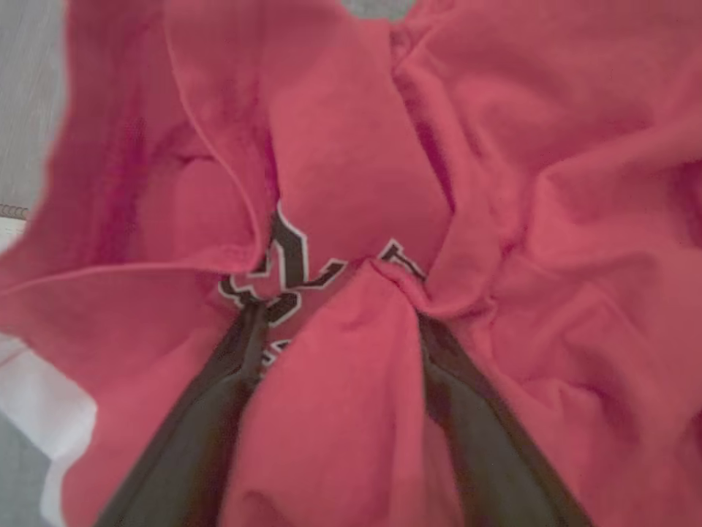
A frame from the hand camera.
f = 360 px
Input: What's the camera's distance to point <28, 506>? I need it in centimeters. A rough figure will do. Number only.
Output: 10
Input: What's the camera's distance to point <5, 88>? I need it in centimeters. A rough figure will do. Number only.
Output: 50
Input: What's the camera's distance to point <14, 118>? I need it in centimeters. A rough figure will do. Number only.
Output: 50
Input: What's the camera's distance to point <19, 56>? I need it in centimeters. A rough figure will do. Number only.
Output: 51
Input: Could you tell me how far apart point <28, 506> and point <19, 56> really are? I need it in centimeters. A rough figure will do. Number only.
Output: 69
